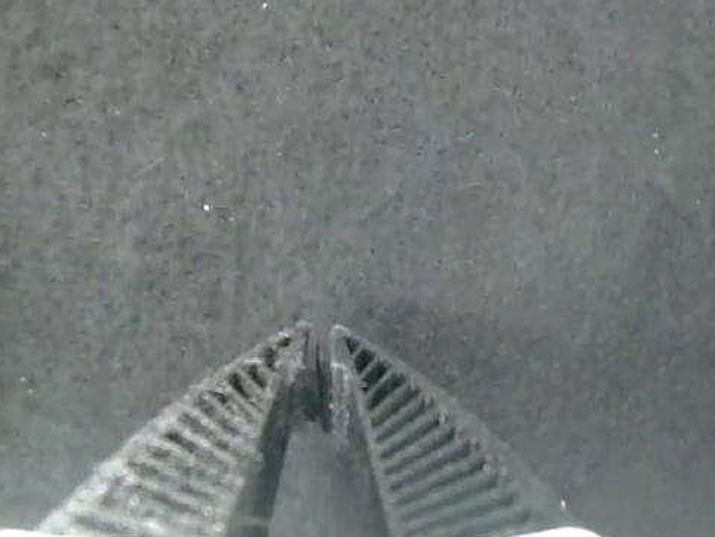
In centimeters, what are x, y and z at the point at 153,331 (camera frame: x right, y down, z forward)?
(-4.3, 1.3, 14.2)

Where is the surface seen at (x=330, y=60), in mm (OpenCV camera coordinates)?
(-6, -46, 146)

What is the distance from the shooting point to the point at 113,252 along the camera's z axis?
0.468 feet

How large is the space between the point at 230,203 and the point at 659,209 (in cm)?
9.4

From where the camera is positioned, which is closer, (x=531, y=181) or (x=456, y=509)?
(x=456, y=509)

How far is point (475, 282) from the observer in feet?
0.480

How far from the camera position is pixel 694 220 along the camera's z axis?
0.148 m

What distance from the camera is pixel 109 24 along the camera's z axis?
0.477 feet

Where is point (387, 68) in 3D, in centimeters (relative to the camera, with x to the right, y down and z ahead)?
(0.7, -4.4, 14.7)

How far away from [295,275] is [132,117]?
0.049 m

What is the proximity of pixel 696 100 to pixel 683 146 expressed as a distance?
0.011m

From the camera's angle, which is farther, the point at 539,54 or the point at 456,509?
the point at 539,54

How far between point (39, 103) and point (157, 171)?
2.9cm

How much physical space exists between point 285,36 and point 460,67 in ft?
0.128

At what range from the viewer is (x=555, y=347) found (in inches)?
5.79

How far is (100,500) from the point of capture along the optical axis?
0.282 ft

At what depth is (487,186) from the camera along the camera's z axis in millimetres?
147

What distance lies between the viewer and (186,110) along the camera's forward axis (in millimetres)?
145

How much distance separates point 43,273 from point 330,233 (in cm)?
6.0

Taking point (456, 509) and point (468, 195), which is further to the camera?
point (468, 195)

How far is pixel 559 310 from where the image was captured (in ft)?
0.483
